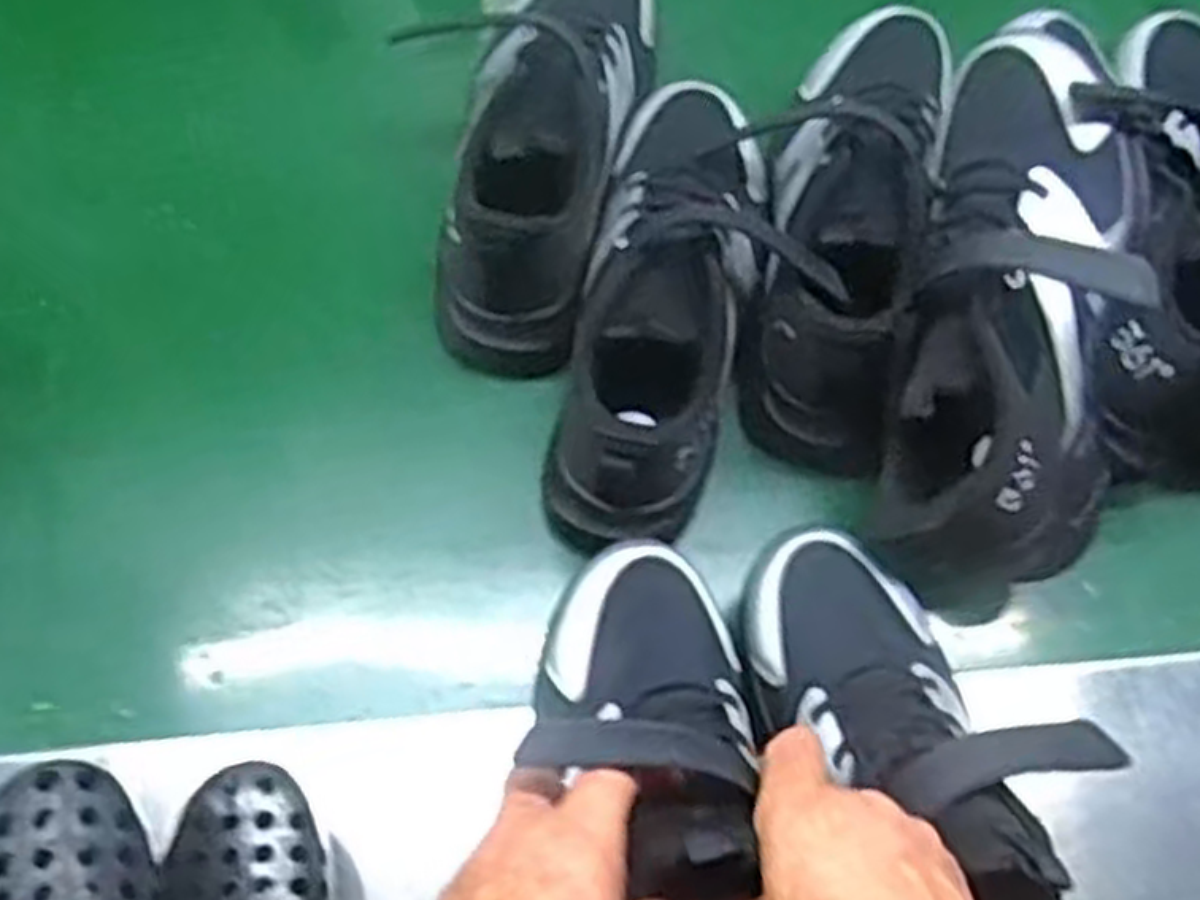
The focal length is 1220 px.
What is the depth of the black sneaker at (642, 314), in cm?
62.7
